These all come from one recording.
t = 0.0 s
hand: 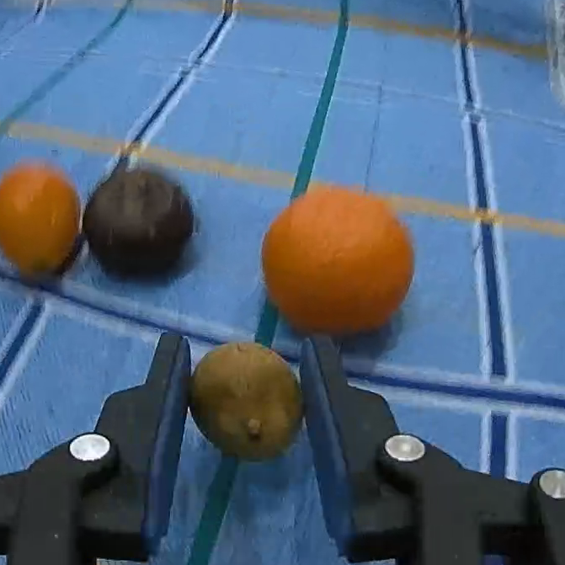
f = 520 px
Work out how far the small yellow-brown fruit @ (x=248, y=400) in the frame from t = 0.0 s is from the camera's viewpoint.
4.3 inches

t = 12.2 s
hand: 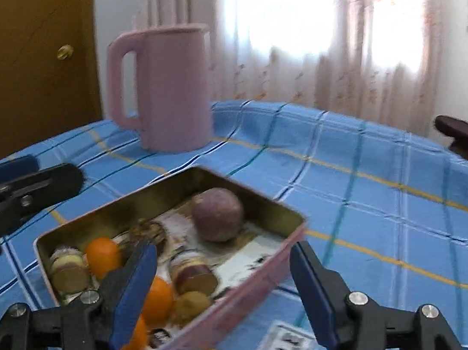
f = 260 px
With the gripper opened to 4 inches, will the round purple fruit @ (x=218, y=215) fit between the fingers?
yes

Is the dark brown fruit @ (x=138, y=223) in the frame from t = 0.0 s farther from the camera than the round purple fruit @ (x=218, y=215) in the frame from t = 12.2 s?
no

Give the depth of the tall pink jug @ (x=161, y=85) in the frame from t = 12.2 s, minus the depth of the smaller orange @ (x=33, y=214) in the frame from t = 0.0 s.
9.1 inches

